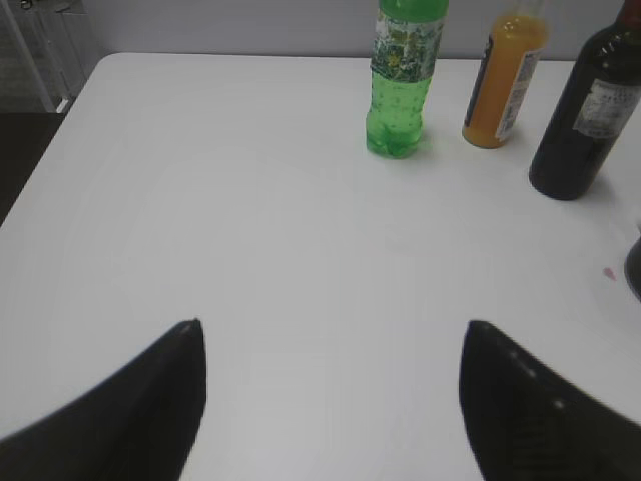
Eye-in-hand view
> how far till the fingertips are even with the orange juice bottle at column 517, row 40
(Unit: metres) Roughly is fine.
0.35 metres
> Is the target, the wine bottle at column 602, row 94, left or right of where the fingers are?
Right
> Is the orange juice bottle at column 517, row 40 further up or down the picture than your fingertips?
Up
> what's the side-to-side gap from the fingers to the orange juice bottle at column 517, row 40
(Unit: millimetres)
161 millimetres to the right
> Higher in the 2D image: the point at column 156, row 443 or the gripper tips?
The gripper tips
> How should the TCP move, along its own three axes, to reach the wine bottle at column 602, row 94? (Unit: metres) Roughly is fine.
0.21 metres to the right, 0.03 metres up, 0.29 metres forward
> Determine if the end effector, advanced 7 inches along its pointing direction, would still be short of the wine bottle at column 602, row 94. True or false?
True
